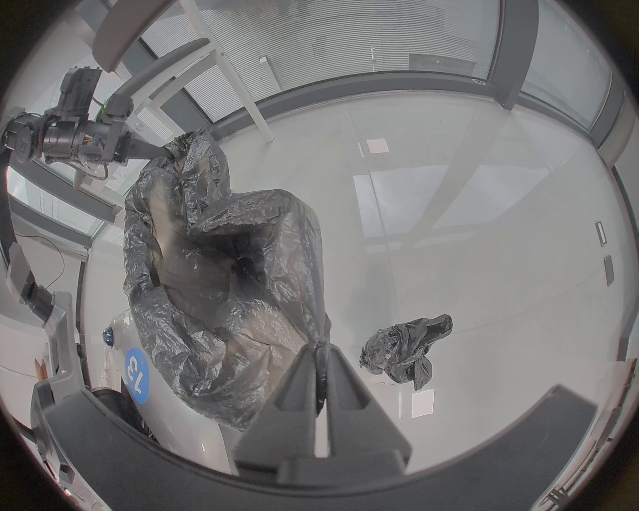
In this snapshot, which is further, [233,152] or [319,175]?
[233,152]

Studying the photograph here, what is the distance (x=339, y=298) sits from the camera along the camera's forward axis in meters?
0.38

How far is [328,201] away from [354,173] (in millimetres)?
109

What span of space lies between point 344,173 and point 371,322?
0.38m

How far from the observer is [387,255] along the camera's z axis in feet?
1.21

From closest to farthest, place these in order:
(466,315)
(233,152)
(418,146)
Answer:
(466,315), (418,146), (233,152)

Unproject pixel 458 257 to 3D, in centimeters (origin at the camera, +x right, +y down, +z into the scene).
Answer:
(31.3, 0.1, 32.4)

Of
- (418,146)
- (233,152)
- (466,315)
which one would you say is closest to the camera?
(466,315)

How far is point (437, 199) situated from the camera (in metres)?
0.36

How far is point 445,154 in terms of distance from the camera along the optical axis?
37.2cm

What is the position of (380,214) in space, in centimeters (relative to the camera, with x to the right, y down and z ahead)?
(14.7, -10.2, 39.2)

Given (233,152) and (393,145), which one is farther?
(233,152)

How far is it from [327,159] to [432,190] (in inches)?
11.80

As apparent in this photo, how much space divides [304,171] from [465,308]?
0.54 m

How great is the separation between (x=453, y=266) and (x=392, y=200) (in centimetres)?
20.9

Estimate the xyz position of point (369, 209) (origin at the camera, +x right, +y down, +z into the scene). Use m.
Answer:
(0.121, -0.116, 0.401)

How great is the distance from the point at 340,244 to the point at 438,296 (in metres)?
0.25

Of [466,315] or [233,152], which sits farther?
[233,152]

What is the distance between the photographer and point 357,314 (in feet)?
1.17

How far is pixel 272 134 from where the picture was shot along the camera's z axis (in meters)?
0.58

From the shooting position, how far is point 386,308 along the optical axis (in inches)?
13.53

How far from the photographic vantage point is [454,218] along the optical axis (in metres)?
0.34

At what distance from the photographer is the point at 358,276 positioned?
0.38 metres
